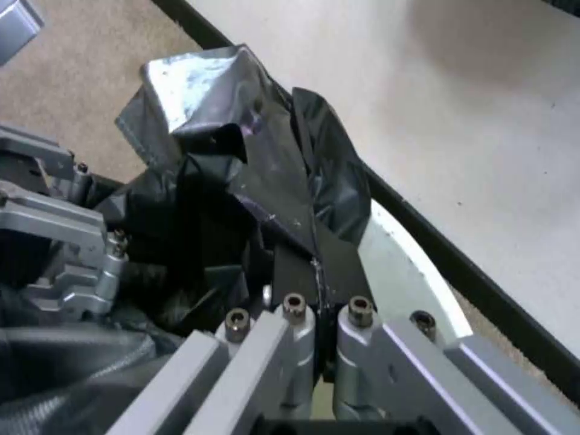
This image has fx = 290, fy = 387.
Operator: Pick the farther one: the spot at (539, 161) or the spot at (64, 124).
[A] the spot at (539, 161)
[B] the spot at (64, 124)
Robot: [B]
Operator: Pick the farther one: the spot at (442, 72) or the spot at (127, 84).
[A] the spot at (127, 84)
[B] the spot at (442, 72)
Robot: [A]
Operator: Pick the farther one: the spot at (79, 144) or the spot at (562, 66).
[A] the spot at (562, 66)
[B] the spot at (79, 144)
Robot: [B]
